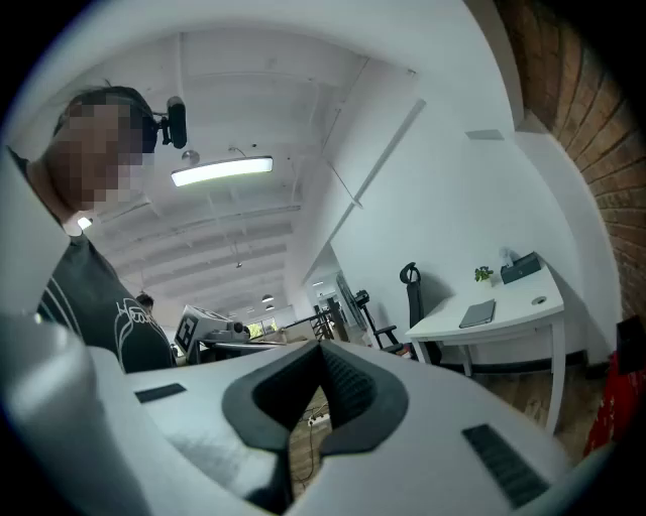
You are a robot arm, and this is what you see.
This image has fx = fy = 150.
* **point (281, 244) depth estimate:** 4768 mm.
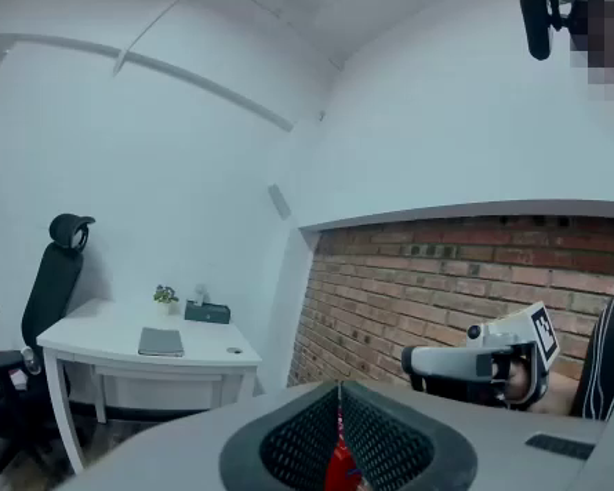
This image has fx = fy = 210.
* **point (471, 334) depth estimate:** 194 mm.
